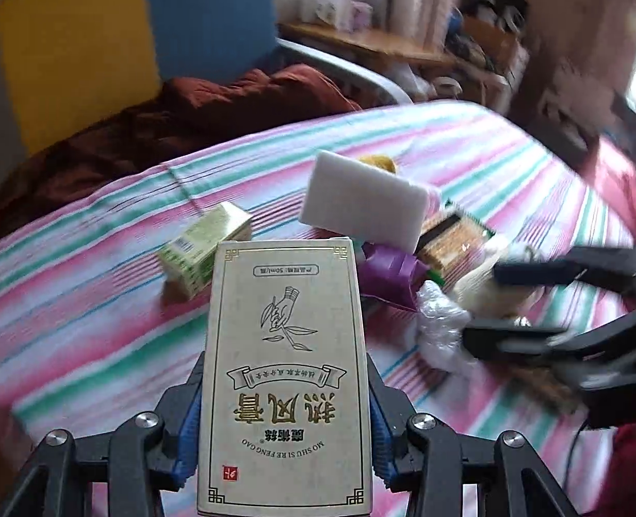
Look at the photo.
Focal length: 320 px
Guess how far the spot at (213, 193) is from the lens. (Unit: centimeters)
29.1 cm.
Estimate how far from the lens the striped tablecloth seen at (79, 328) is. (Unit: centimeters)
17.8 cm.
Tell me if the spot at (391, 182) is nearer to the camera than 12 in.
Yes.
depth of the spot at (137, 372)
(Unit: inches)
6.7 in.
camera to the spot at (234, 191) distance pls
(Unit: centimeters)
29.7 cm.
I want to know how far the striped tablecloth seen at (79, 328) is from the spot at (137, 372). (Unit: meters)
0.063 m.
